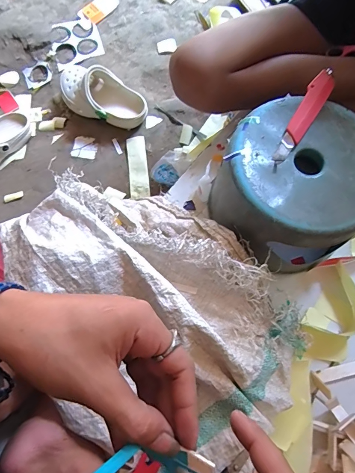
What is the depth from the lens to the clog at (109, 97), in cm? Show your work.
Edges: (59, 81), (147, 108)
True span across the line of sight ~ 22.3 cm
Span in pixels = sqrt((147 - 59)**2 + (108 - 81)**2) = 92 px
Focal length ~ 330 px
Depth = focal length * true span / span in pixels = 330 * 22.3 / 92 = 80.0 cm
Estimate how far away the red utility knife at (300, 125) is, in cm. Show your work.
Edges: (331, 70), (274, 165)
True span across the line of sight ~ 16.2 cm
Span in pixels = sqrt((331 - 274)**2 + (165 - 70)**2) = 111 px
Depth = focal length * true span / span in pixels = 330 * 16.2 / 111 = 48.2 cm
